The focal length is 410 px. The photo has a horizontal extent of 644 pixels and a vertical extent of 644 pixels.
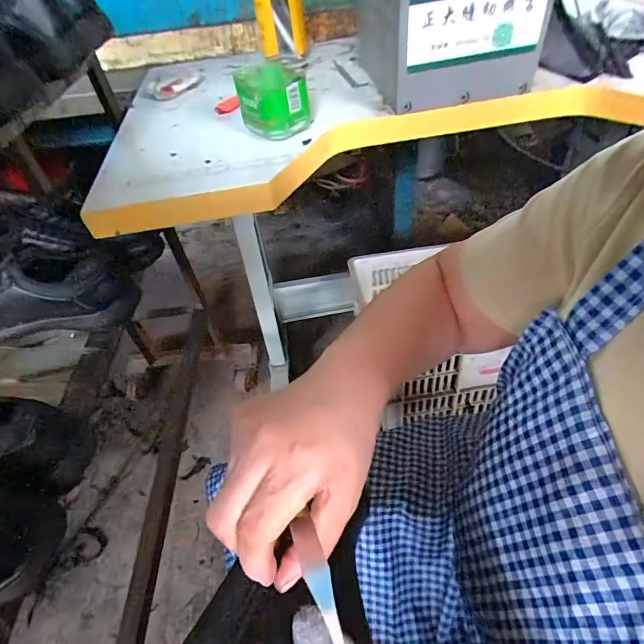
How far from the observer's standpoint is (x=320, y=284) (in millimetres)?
1115

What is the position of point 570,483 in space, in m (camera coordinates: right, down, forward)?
(0.130, 0.085, 0.216)

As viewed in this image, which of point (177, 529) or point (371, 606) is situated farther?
point (177, 529)

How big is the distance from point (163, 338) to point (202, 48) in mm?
741

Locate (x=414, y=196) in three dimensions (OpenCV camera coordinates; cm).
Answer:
(36.2, -49.3, 161.5)

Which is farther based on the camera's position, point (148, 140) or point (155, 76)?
point (155, 76)

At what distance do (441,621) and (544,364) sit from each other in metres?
0.29

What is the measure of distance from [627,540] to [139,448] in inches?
45.44

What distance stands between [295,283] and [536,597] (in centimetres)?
91.6

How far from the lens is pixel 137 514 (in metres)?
1.00

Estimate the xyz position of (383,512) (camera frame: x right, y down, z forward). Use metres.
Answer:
(0.065, 0.202, 0.436)

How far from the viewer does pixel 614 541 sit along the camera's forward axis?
19.4 centimetres

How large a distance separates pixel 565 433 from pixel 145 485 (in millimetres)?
1078

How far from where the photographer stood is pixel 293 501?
0.652 feet

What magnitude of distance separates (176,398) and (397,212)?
106.9 cm

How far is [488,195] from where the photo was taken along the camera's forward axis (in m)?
1.71

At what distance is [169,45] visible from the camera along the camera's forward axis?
100.4cm

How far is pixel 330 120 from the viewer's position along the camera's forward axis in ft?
2.04

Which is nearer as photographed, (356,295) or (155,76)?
(155,76)

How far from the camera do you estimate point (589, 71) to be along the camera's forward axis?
1.860 feet

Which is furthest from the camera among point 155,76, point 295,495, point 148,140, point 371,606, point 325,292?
point 325,292

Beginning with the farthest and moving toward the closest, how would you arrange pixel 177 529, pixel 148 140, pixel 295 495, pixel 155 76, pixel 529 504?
pixel 177 529
pixel 155 76
pixel 148 140
pixel 529 504
pixel 295 495

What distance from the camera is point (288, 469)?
0.20 metres
